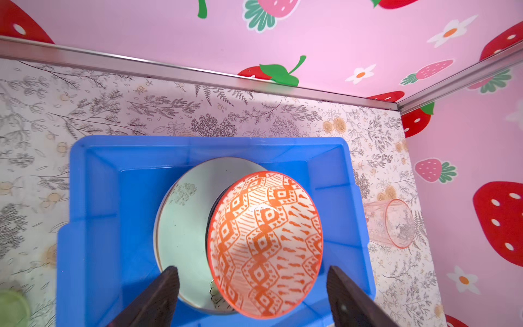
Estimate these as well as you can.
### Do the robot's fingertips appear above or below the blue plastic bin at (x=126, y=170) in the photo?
The robot's fingertips appear below the blue plastic bin at (x=126, y=170) in the photo.

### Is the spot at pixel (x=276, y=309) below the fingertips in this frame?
Yes.

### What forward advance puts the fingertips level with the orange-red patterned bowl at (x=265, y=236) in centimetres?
Still 10.0 centimetres.

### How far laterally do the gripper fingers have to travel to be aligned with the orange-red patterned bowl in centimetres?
From here, 1.6 centimetres right.

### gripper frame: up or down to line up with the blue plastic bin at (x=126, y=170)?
Move the gripper down.

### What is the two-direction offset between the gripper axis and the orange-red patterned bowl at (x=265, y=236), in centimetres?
It's 1.6 centimetres right and 7.3 centimetres down.

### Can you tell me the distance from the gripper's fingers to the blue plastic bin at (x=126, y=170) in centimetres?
25.8 centimetres.

